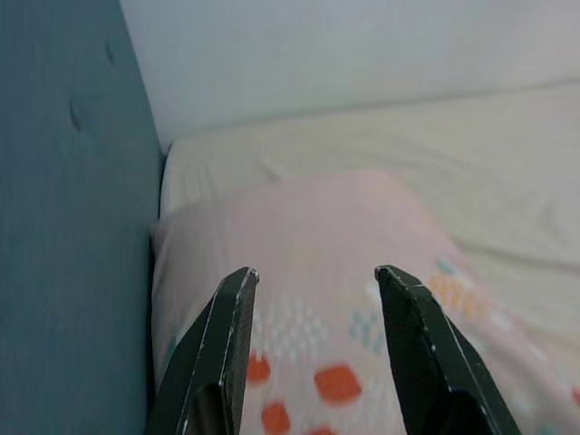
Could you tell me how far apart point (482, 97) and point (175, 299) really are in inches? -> 37.0 in
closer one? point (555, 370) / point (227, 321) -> point (227, 321)
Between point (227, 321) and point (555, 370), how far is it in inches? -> 13.3 in
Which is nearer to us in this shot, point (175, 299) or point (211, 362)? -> point (211, 362)
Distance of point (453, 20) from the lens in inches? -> 33.1 in
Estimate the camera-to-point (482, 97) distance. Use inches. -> 38.0 in
